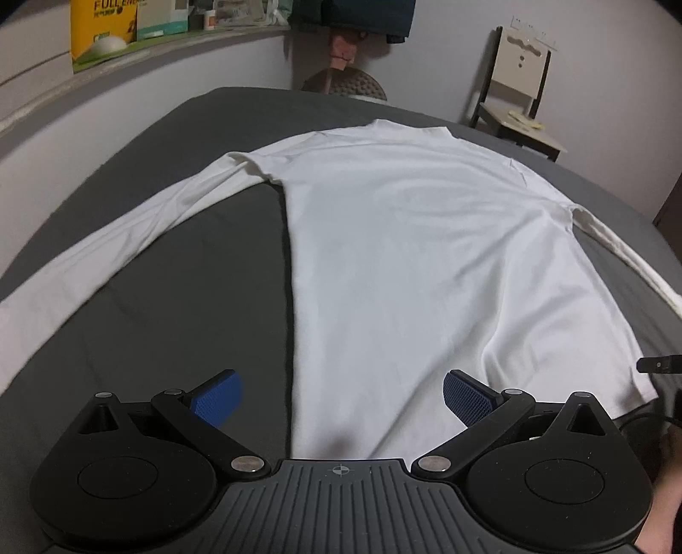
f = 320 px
[request] How far apart are point (x=551, y=154) and point (x=316, y=195) in real space, point to point? Tell me briefly.
[reply] roughly 159.7 cm
[request] How distant is point (x=424, y=85) from point (x=473, y=295)? Tell me briefly.
[reply] About 180.9 cm.
[request] Give me the depth of point (x=316, y=195). Tell me briefly.
[reply] Looks like 36.2 cm.
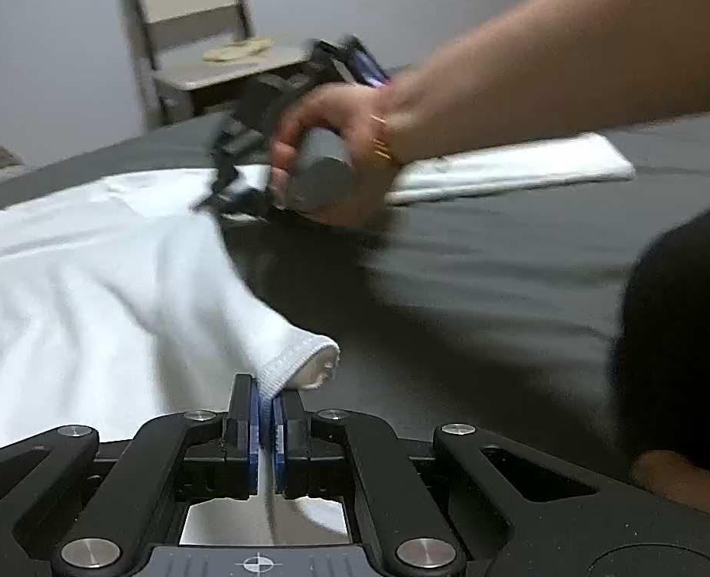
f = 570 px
[request] How far apart are point (x=2, y=1) and point (x=356, y=322) in real space, point to point? Tell me briefly.
[reply] roughly 177.6 cm
[request] How distant is point (x=624, y=372) from point (x=703, y=135)? Tell me briefly.
[reply] About 47.9 cm.
[request] Give me the depth of point (x=304, y=9). Tell me briefly.
[reply] Looks like 198.7 cm.
